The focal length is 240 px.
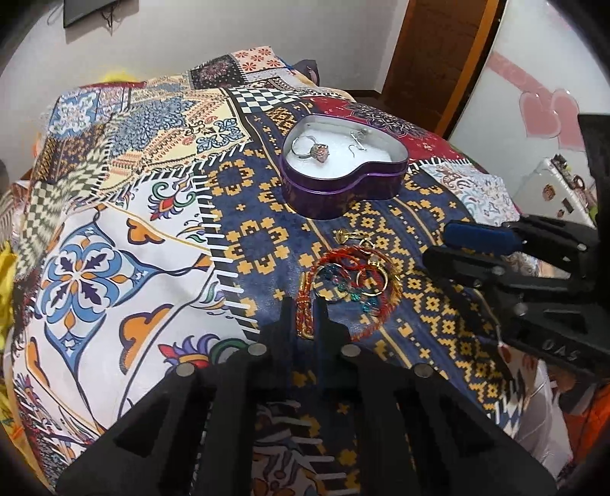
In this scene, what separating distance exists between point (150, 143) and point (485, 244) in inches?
12.53

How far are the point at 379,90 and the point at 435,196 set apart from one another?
7.264 feet

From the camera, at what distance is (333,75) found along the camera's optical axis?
4.931 feet

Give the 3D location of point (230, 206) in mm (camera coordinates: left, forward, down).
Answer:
(56, 165, -29)

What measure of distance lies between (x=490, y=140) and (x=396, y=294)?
113.6 centimetres

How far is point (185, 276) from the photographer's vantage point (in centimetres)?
12.8

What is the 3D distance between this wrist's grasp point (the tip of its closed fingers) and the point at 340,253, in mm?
40

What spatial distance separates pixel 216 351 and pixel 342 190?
0.115 meters

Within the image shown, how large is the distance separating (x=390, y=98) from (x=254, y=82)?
1760mm

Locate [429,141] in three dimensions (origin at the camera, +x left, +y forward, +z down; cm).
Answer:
(-15.7, 24.5, -13.2)

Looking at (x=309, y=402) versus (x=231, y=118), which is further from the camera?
(x=231, y=118)

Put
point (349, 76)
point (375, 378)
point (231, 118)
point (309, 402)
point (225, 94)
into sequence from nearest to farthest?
point (375, 378), point (309, 402), point (231, 118), point (225, 94), point (349, 76)

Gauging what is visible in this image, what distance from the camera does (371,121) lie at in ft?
0.809

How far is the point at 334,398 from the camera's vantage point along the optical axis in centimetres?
7.0

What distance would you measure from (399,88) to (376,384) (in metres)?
2.212

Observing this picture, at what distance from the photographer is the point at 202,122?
223mm

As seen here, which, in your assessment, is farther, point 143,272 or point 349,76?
point 349,76

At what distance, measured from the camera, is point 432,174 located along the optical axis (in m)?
0.190

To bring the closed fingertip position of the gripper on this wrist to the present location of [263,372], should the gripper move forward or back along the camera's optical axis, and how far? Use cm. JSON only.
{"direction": "back", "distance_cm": 5.9}

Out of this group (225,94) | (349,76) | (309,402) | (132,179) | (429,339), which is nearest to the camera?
(309,402)

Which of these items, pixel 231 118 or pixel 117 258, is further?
pixel 231 118

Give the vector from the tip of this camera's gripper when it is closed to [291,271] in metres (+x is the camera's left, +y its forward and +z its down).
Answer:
(0.008, 0.007, -0.020)

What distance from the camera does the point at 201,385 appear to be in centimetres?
6.2

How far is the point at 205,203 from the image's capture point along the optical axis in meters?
0.164

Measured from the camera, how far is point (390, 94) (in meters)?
1.694

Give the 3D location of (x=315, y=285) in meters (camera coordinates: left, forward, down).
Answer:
(-0.005, 0.133, 0.023)

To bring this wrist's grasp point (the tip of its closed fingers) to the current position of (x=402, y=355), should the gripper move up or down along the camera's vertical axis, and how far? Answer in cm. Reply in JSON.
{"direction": "down", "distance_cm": 2.3}
